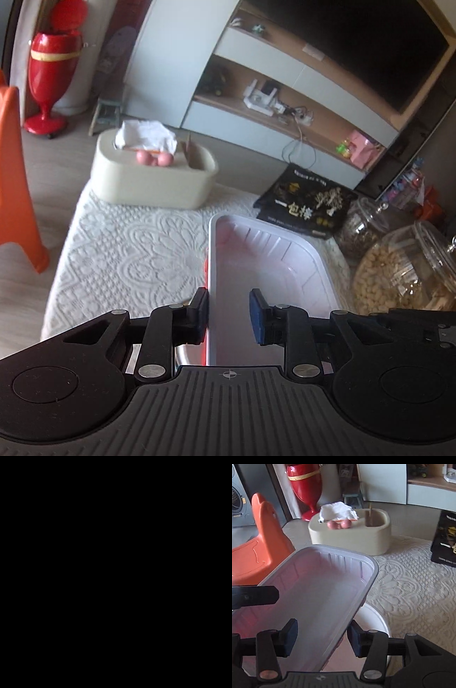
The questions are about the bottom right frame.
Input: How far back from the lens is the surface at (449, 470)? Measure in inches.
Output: 53.0 inches
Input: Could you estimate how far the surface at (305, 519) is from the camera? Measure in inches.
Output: 58.7 inches
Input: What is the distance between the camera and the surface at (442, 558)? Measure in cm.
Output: 46.5 centimeters
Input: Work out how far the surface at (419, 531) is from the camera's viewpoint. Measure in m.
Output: 1.288 meters
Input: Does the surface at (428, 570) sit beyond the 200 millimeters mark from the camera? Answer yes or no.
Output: Yes
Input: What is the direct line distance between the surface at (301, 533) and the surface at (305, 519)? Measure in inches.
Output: 6.3 inches
